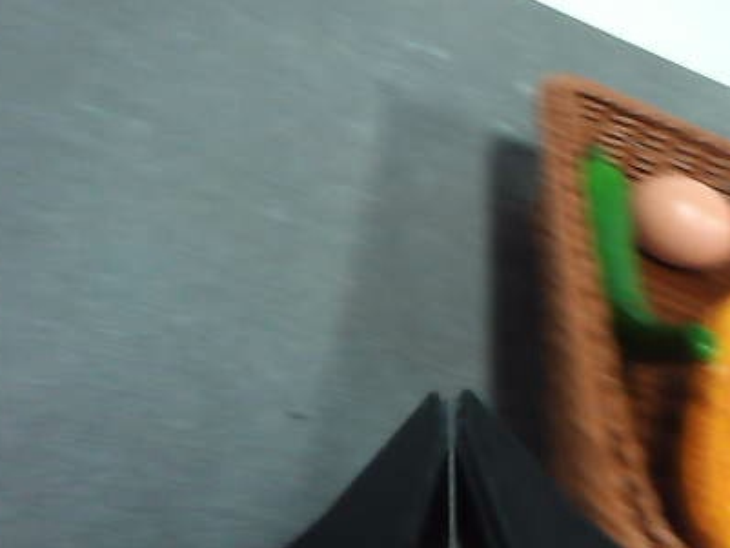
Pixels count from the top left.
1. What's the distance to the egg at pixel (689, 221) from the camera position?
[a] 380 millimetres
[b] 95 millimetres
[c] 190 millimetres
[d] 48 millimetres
[a]
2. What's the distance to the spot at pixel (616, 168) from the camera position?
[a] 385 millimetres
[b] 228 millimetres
[a]
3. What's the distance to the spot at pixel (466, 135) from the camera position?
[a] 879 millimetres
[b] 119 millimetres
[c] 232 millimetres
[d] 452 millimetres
[d]
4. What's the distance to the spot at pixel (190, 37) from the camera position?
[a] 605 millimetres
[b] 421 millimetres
[b]
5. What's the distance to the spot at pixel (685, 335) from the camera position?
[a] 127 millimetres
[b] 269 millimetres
[b]
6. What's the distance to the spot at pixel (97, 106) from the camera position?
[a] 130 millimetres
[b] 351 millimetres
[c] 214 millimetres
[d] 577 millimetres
[b]
